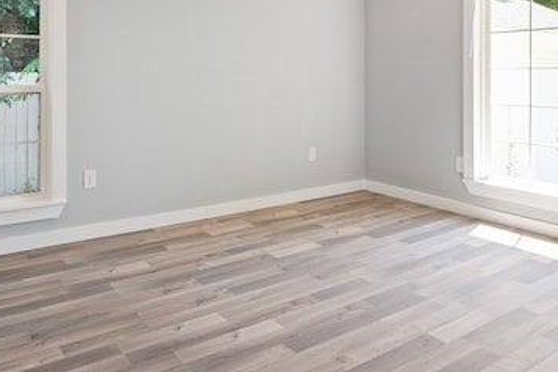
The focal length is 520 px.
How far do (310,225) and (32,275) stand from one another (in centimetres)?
207

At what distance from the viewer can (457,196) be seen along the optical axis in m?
4.64

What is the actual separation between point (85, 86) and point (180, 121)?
0.80 metres

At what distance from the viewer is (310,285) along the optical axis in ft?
9.93

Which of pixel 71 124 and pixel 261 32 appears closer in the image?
pixel 71 124

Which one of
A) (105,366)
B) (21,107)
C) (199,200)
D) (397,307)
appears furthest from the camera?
(199,200)

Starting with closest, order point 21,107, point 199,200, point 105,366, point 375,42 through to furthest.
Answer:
point 105,366 < point 21,107 < point 199,200 < point 375,42

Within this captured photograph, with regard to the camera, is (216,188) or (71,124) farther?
(216,188)

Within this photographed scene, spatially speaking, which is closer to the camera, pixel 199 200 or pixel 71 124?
pixel 71 124

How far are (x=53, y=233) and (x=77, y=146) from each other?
63cm

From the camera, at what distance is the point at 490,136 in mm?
4467

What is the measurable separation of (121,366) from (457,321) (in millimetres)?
1574

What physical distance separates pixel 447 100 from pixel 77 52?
307cm

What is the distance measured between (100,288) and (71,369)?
81 centimetres

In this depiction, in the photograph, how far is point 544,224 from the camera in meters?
4.09

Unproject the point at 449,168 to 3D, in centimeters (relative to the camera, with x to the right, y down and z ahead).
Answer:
(146, -17, 468)

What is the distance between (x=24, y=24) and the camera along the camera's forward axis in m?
3.30

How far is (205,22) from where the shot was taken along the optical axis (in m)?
4.07

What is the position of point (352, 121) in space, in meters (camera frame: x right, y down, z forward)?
(0.72, -0.66, 5.28)

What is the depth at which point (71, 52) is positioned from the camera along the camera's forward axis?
3403 millimetres

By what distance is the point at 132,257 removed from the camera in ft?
11.1

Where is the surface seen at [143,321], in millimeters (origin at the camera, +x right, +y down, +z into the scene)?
(-661, 647, 2527)

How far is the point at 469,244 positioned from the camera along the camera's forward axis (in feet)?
12.5
